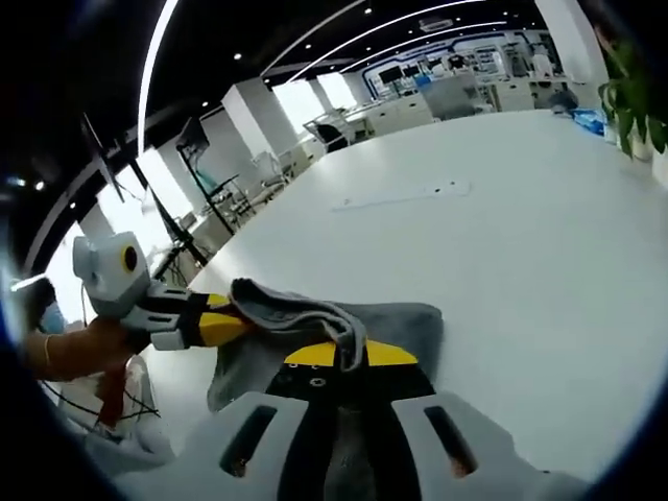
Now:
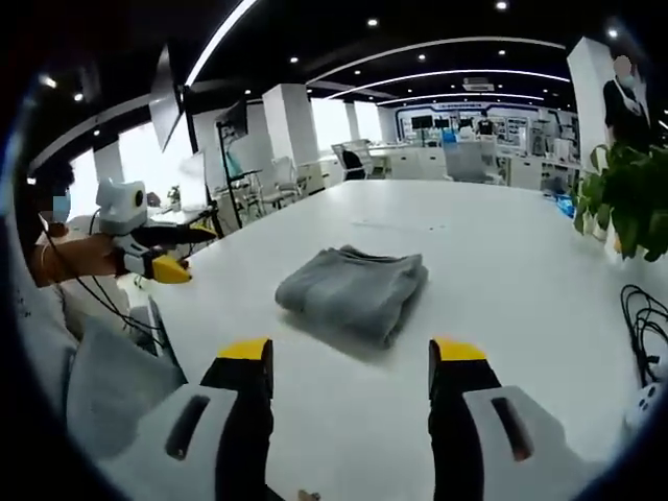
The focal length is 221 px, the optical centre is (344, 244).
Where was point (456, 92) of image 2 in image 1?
[416, 37]
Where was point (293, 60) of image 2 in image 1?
[237, 56]
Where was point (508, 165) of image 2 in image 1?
[493, 92]
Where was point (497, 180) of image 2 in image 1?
[487, 108]
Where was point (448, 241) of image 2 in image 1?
[468, 207]
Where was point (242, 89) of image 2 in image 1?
[198, 103]
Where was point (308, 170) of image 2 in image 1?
[290, 157]
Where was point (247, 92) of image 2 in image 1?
[205, 104]
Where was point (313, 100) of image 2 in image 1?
[275, 88]
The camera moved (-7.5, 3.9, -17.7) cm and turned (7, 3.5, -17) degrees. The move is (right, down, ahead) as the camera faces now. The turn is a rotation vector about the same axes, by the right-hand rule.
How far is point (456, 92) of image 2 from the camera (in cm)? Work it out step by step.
Same point in image 1: (416, 37)
Lens distortion: too large to triangulate
Estimated depth: about 485.8 cm
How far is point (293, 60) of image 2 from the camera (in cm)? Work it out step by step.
Same point in image 1: (237, 56)
Lens distortion: too large to triangulate
Estimated depth: about 292.0 cm
